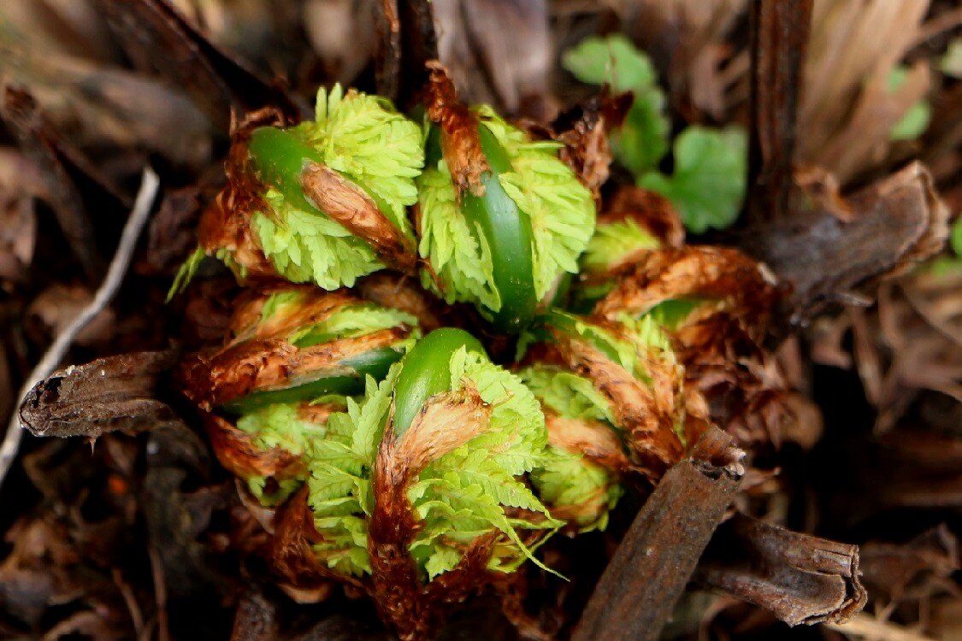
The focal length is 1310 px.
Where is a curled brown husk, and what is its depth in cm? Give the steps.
Position in the image: (274, 349)
Edge pixels: (181, 379), (408, 326)
Apparent size = √((408 − 181)² + (379 − 326)²) = 233 px
Real size ≈ 3.6 cm
Distance = focal length × real size / apparent size = 1310 × 3.6 / 233 = 20.2 cm
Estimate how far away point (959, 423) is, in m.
0.26
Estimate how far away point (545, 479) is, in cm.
20.6
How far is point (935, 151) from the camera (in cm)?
28.8
